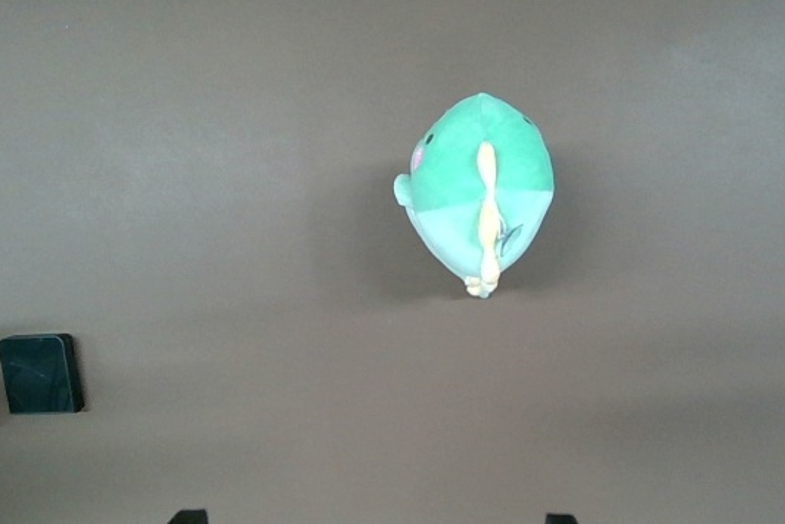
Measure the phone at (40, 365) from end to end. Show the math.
Actual span ≈ 8.1 cm
Opposite edges: (39, 335), (43, 412)
Span in pixels = √((43 − 39)² + (412 − 335)²) = 77 px
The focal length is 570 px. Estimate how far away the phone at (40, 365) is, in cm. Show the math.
Depth = focal length × actual span / span in pixels = 570 × 8.1 / 77 = 60.0 cm
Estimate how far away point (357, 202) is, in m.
0.562
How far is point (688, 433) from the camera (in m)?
0.585
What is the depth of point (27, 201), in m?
0.575
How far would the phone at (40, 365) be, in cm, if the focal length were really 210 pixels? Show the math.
Depth = focal length × actual span / span in pixels = 210 × 8.1 / 77 = 22.1 cm
